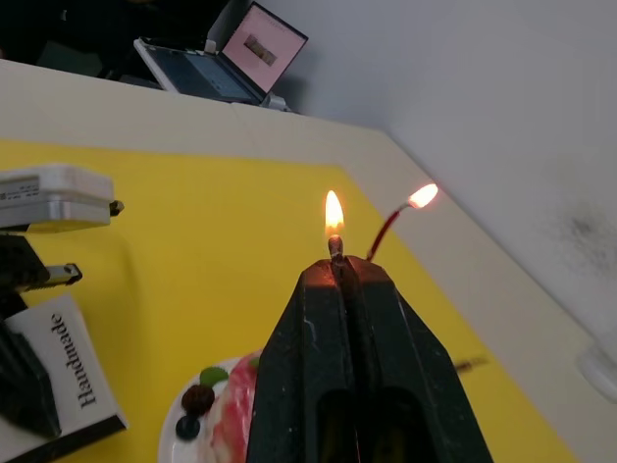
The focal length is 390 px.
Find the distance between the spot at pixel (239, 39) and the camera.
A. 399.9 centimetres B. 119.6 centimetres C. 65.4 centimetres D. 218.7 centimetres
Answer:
B
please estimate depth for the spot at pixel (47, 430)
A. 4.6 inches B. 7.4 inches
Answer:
B
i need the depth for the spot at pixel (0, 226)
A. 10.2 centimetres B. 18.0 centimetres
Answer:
B
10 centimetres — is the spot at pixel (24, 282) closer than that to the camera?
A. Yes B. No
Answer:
B
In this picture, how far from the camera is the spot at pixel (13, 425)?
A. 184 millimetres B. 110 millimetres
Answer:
A
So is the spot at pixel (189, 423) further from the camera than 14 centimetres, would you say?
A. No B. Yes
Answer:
B
